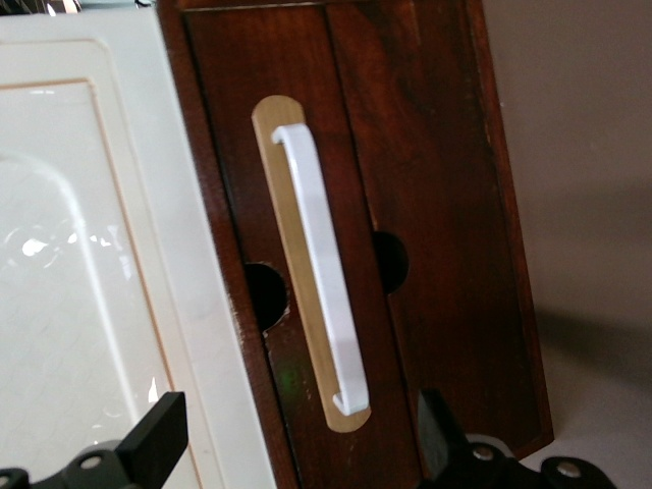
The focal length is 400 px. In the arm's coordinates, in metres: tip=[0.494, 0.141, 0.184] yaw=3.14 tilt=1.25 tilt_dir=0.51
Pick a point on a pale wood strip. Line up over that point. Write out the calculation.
Pale wood strip: pixel (288, 194)
Spot straight below the gripper: (614, 268)
Gap right in the picture ≈ -0.094 m
Gap up in the picture ≈ 0.032 m
Picture right, in the arm's axes = (cos(yaw), sin(yaw)) = (cos(3.14), sin(3.14)) = (-1.000, 0.002)
Picture up, in the arm's axes = (-sin(yaw), cos(yaw)) = (-0.002, -1.000)
Move = gap right × picture right + gap up × picture up = -0.094 × (-1.000, 0.002) + 0.032 × (-0.002, -1.000) = (0.094, -0.032) m
Target = tip + move = (0.494, 0.141) + (0.094, -0.032) = (0.588, 0.109) m
Distance to move = √(0.094² + (-0.032)²) = 0.099 m
Lined up before moving (within 0.02 m)? 0.099 ≥ 0.02, so no
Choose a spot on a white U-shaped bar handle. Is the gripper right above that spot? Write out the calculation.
White U-shaped bar handle: pixel (319, 265)
Spot straight below the gripper: (614, 268)
Gap right in the picture ≈ -0.054 m
Gap up in the picture ≈ 0.010 m
Picture right, in the arm's axes = (cos(yaw), sin(yaw)) = (cos(3.14), sin(3.14)) = (-1.000, 0.002)
Picture up, in the arm's axes = (-sin(yaw), cos(yaw)) = (-0.002, -1.000)
Move = gap right × picture right + gap up × picture up = -0.054 × (-1.000, 0.002) + 0.010 × (-0.002, -1.000) = (0.054, -0.010) m
Target = tip + move = (0.494, 0.141) + (0.054, -0.010) = (0.548, 0.131) m
Distance to move = √(0.054² + (-0.010)²) = 0.055 m
Lined up (within 0.02 m)? 0.055 ≥ 0.02, so no
